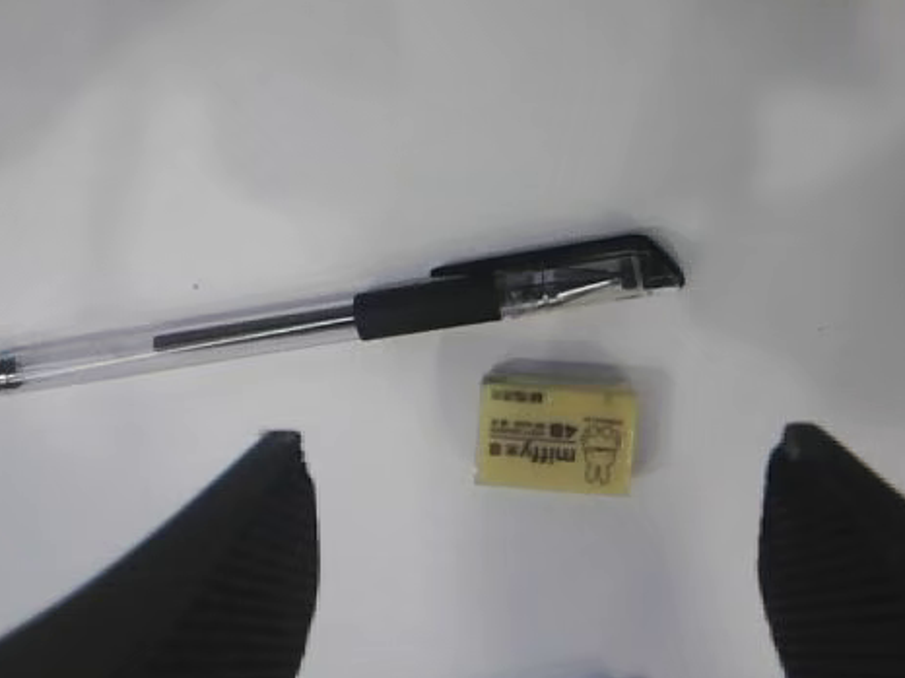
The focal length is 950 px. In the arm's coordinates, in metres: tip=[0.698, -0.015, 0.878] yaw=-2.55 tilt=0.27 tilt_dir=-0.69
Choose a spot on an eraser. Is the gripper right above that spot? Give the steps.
Eraser: at (558, 430)
Going straight down, the gripper lands at: (555, 314)
Error right in the picture ~ 0.001 m
Error up in the picture ~ -0.022 m
Picture right, in the arm's axes = (cos(yaw), sin(yaw)) = (cos(-2.55), sin(-2.55)) = (-0.830, -0.558)
Picture up, in the arm's axes = (-sin(yaw), cos(yaw)) = (0.558, -0.830)
Move = error right * picture right + error up * picture up = 0.001 * (-0.830, -0.558) + (-0.022) * (0.558, -0.830) = (-0.013, 0.018) m
New position = tip + move = (0.698, -0.015) + (-0.013, 0.018) = (0.685, 0.003) m
Length of the move = sqrt((-0.013)**2 + 0.018**2) = 0.022 m
Lined up (within 0.02 m)? 0.022 >= 0.02, so no
